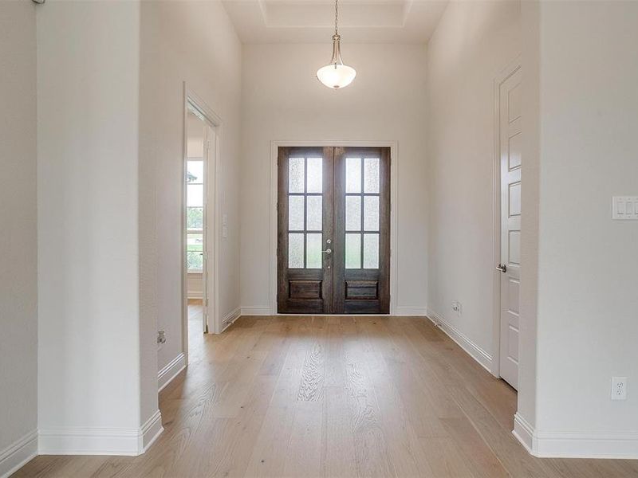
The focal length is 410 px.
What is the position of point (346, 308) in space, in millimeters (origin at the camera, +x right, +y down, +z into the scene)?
(364, 913, 5307)

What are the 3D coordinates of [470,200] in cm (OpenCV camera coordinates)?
(137, -35, 361)

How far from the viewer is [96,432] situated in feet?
6.63

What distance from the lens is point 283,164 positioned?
5291 millimetres

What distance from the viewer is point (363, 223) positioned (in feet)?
17.3

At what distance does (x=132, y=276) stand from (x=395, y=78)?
4.35 m

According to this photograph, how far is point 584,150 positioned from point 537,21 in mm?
665

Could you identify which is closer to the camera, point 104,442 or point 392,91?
point 104,442

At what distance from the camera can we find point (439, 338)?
4.17m

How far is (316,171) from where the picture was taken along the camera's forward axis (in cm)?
529

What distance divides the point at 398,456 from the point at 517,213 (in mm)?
1770

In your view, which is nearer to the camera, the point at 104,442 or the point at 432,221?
the point at 104,442

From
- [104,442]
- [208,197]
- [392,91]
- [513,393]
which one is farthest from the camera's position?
[392,91]

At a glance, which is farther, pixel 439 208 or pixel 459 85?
pixel 439 208

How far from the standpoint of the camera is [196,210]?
7113 mm

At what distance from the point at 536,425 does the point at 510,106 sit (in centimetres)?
211

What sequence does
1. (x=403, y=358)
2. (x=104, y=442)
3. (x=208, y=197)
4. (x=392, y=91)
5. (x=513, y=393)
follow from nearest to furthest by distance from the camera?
(x=104, y=442) → (x=513, y=393) → (x=403, y=358) → (x=208, y=197) → (x=392, y=91)

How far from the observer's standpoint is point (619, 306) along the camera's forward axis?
1906 mm

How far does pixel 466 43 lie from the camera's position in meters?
3.77

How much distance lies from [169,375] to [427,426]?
187 cm

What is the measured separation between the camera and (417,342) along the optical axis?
4032 millimetres

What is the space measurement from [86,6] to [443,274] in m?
3.84

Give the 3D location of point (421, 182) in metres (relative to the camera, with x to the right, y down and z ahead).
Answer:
(1.33, -0.74, 5.21)
